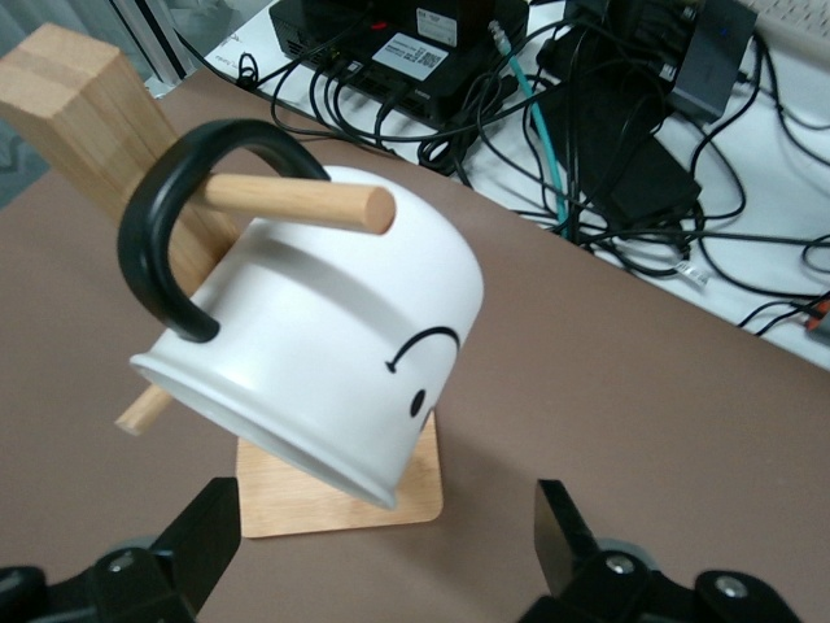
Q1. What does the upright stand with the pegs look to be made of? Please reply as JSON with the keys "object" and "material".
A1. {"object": "stand with pegs", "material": "wood"}

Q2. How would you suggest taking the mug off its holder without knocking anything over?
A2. Grip the mug gently and lift its handle up and along the peg until it clears the end, keeping the stand steady.

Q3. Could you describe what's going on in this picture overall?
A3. A white mug with a black handle and a simple drawn face hangs from a peg on a wooden stand, on a brown surface. Behind it, black electronic boxes sit on a white surface among a tangle of mostly black cables. Two black gripper fingers reach in from the bottom of the view.

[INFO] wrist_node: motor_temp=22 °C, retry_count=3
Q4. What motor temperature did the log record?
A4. 22 °C

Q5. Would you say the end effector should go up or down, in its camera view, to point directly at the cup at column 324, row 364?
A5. up

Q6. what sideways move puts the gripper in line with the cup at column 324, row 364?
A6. 1.4cm left

